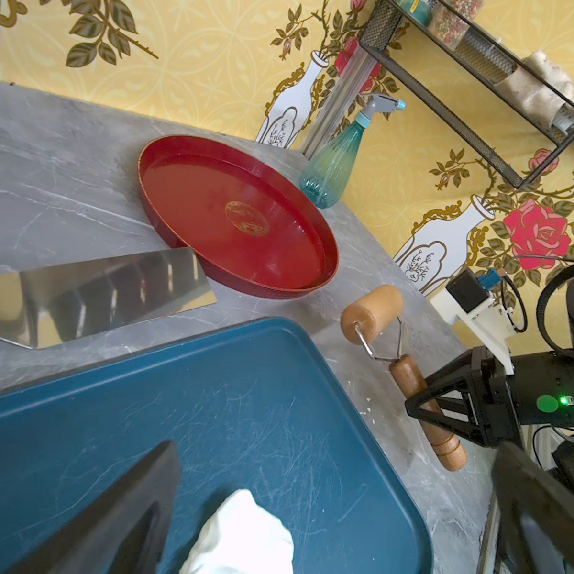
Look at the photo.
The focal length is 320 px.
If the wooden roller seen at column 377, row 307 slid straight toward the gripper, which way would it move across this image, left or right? left
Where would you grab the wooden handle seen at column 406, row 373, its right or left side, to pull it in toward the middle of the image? left
